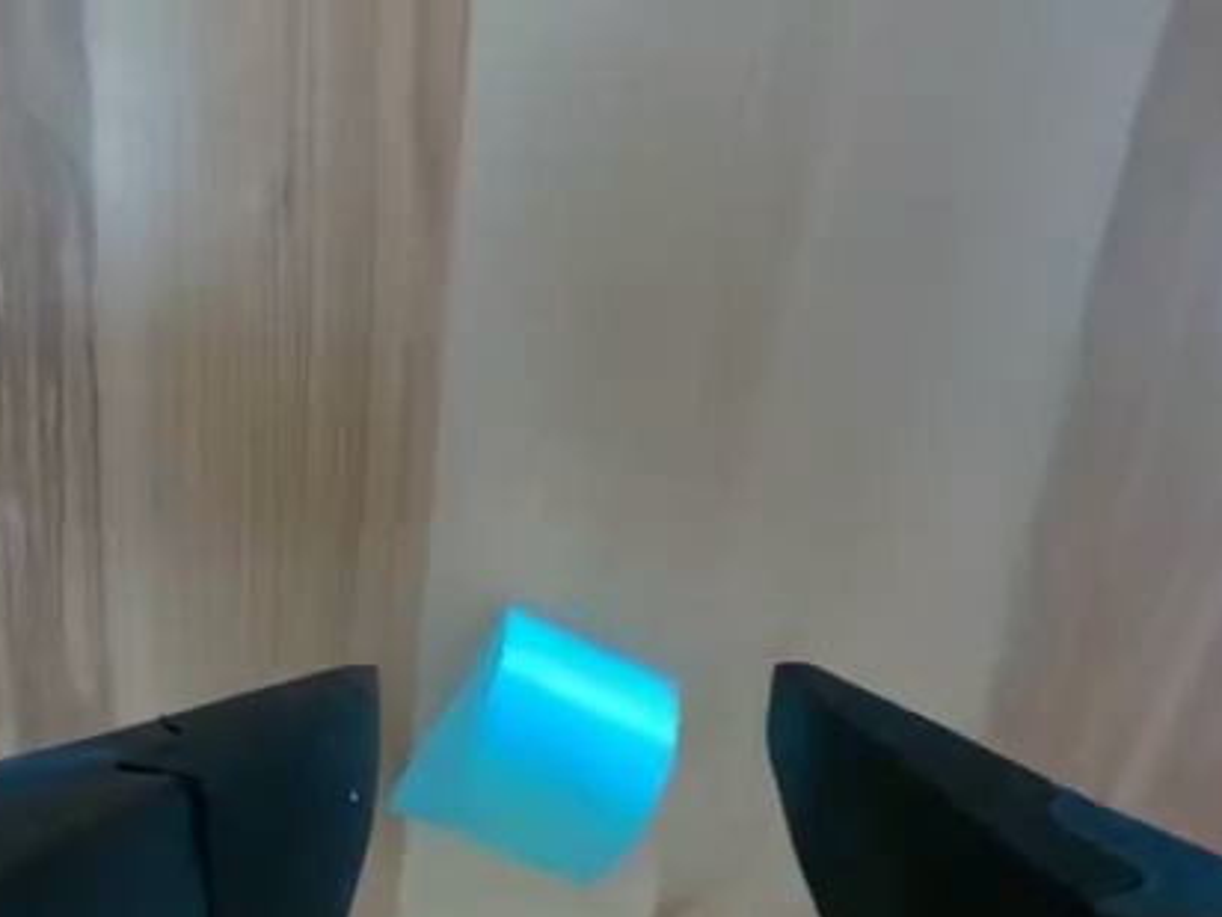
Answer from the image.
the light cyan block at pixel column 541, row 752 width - 3 cm
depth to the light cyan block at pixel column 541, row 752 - 13 cm
